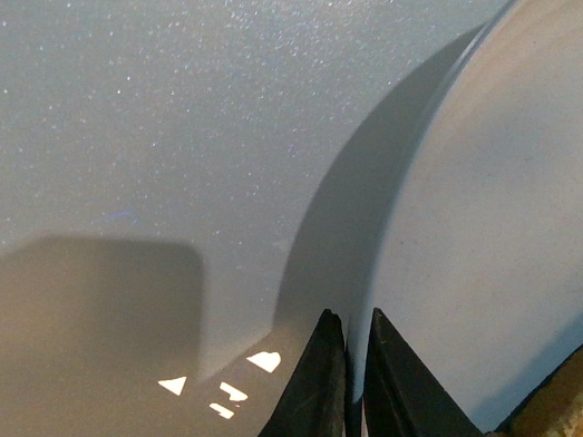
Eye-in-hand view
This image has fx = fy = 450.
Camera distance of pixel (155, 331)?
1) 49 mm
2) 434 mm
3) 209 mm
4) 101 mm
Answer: 4)
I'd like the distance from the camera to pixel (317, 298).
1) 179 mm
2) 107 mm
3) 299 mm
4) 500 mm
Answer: 2)
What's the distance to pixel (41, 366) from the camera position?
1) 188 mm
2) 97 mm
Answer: 2)
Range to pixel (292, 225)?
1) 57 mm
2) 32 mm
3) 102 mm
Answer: 3)
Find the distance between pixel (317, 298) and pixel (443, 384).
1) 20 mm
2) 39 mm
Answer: 2)
